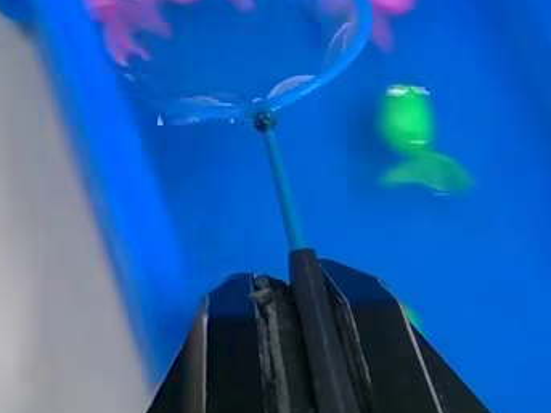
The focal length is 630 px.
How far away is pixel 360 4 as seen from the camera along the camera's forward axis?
0.636 feet

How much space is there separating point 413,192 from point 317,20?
61 millimetres

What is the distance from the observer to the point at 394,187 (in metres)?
0.20

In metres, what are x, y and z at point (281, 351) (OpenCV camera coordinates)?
(0.001, 0.016, 0.070)

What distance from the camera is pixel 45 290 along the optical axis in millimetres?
173

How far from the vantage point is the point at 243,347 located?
0.07 meters

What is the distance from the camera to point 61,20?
131 millimetres

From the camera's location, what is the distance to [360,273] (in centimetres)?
8.3

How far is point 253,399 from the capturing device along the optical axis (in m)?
0.06

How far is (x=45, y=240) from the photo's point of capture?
0.18 metres

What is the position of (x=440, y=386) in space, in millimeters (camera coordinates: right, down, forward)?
(17, 19, 65)

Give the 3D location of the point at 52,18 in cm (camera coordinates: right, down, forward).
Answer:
(-4.6, -3.9, 13.0)

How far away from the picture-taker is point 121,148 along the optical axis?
12.0 cm
